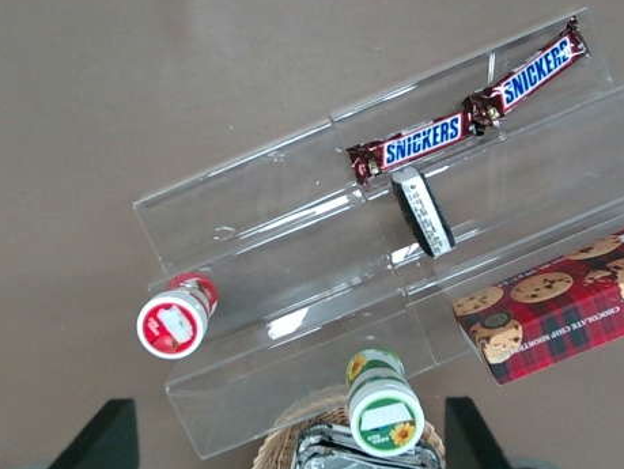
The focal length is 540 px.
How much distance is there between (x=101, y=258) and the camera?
593 mm

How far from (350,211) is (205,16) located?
0.818 ft

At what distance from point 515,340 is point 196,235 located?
13.75 inches

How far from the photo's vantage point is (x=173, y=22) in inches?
21.71

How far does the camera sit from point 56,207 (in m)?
0.58

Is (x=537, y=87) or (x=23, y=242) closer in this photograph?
(x=537, y=87)

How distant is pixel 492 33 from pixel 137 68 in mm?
368

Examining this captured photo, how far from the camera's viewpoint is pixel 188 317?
1.349ft

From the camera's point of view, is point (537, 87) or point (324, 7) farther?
point (324, 7)

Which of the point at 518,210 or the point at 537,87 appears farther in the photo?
the point at 518,210

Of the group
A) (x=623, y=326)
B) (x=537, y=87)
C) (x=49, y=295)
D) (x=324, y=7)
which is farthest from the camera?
(x=49, y=295)

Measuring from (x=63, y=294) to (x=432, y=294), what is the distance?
39.9cm

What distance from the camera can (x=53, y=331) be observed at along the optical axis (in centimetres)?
60.8

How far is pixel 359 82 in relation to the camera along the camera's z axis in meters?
0.56

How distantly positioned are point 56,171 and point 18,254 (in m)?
0.10

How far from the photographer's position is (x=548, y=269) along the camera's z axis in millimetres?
433

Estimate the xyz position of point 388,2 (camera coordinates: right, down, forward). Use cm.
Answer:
(7.8, -23.9, 54.4)

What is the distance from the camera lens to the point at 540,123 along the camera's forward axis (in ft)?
1.83

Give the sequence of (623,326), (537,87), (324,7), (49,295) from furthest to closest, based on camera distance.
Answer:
(49,295), (324,7), (537,87), (623,326)

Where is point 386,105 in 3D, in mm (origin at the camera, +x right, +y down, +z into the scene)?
(79, -136, 560)

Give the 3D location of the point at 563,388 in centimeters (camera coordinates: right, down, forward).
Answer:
(28.5, 17.4, 61.1)

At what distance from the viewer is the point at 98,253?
592 millimetres

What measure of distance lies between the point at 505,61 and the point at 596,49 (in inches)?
3.82
